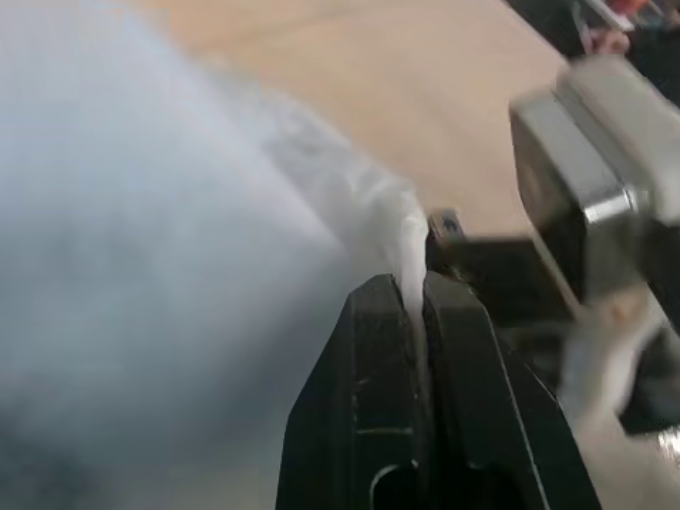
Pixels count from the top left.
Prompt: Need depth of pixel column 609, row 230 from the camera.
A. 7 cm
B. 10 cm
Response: B. 10 cm

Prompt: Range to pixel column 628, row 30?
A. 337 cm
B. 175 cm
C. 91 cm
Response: C. 91 cm

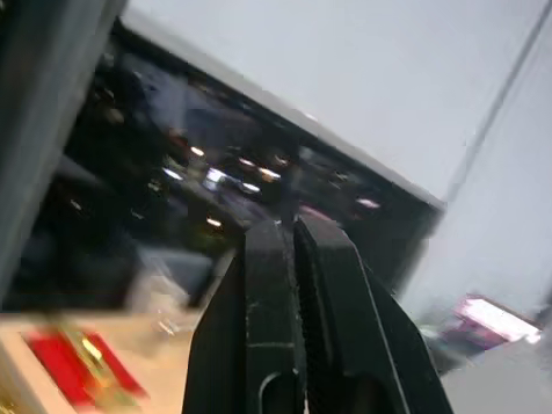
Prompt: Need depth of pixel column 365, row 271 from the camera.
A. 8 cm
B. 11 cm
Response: A. 8 cm

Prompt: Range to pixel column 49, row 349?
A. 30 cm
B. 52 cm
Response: A. 30 cm

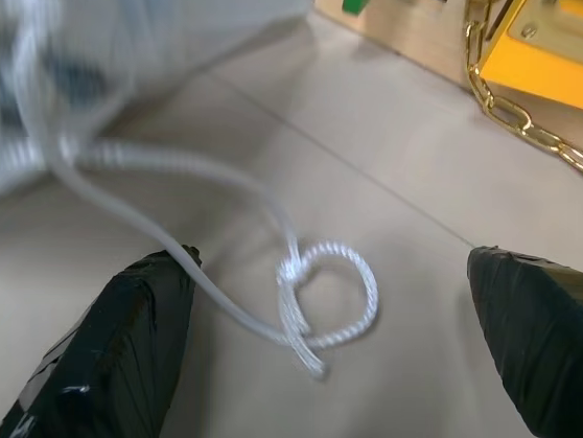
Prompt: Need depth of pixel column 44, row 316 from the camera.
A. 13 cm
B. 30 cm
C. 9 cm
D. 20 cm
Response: C. 9 cm

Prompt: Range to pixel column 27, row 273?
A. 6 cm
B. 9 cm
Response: B. 9 cm

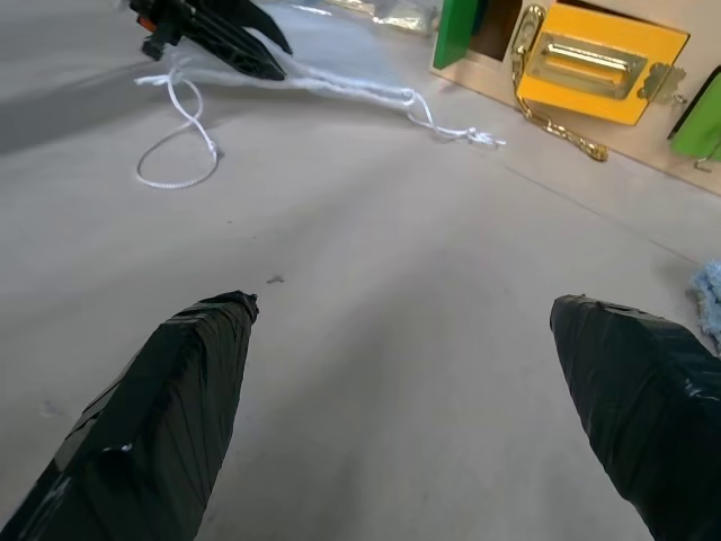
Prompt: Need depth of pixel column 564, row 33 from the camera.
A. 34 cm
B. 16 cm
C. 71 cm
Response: A. 34 cm

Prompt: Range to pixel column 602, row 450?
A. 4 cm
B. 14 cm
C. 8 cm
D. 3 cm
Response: C. 8 cm

